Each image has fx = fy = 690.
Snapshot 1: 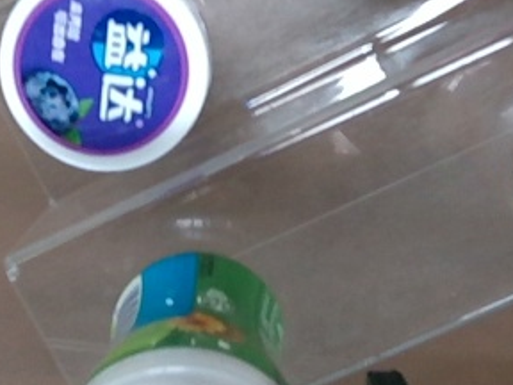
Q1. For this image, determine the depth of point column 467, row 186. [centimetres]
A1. 20.7

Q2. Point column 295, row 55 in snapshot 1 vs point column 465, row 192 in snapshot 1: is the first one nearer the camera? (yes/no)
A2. No

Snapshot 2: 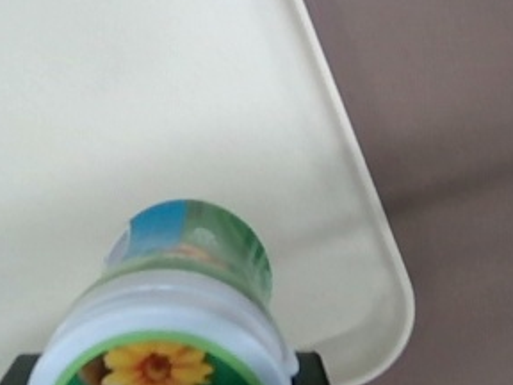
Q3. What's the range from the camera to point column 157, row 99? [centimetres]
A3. 26.7

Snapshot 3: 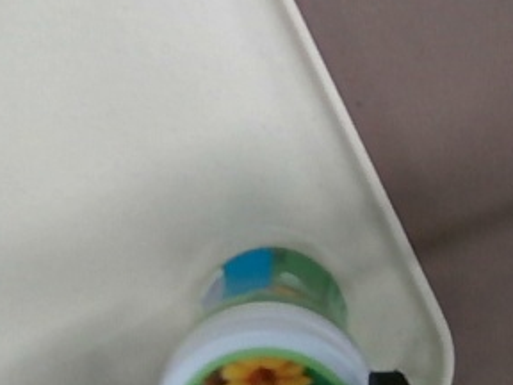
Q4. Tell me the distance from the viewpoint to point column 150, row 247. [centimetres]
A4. 24.0

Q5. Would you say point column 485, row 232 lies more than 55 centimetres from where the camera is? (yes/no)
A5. No

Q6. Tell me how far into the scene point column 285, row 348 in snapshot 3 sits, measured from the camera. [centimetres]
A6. 16.8

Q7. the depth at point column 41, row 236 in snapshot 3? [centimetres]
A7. 24.1

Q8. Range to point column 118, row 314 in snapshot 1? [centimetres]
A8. 19.4

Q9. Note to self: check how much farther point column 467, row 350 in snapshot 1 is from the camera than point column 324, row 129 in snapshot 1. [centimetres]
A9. 17.8

